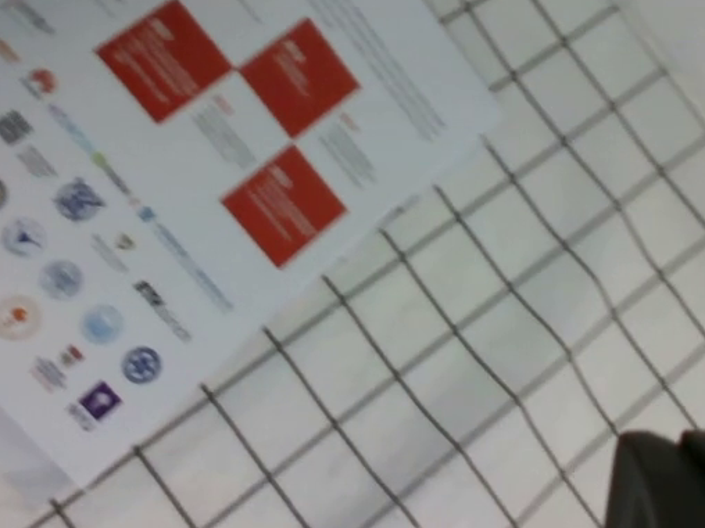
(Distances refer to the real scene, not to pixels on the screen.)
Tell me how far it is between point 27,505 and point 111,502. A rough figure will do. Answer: It's about 4 centimeters.
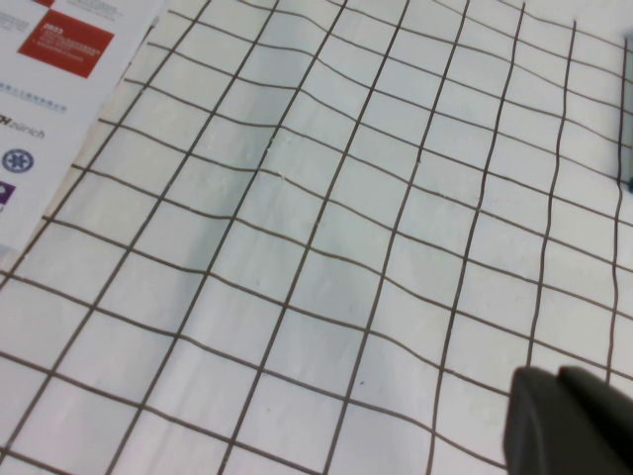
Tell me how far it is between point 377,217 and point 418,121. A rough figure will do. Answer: It's about 10 centimeters.
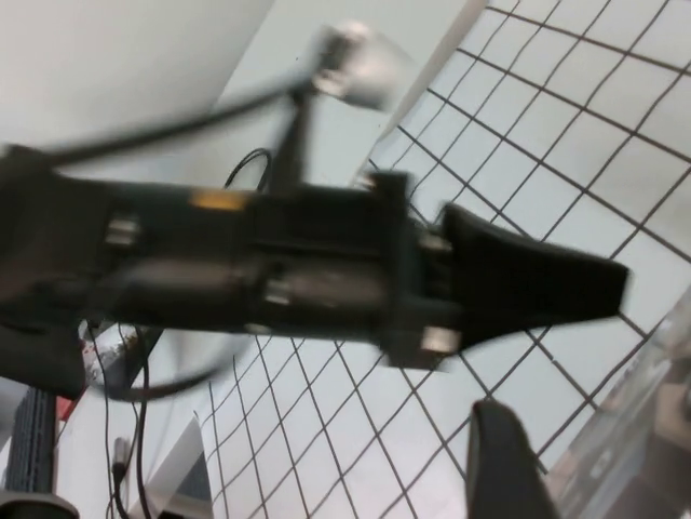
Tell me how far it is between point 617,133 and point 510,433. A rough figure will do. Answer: It's about 34 centimeters.
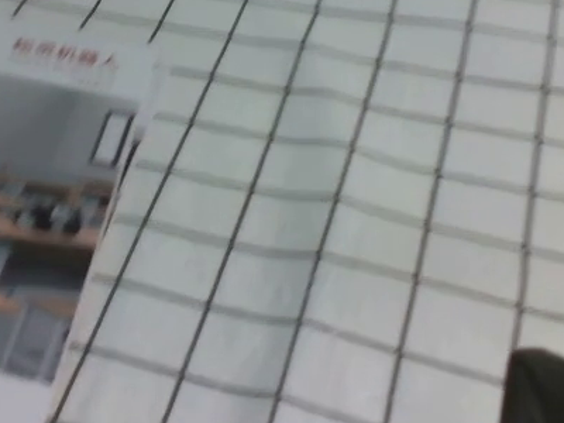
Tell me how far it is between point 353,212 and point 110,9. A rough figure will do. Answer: It's about 23 centimeters.
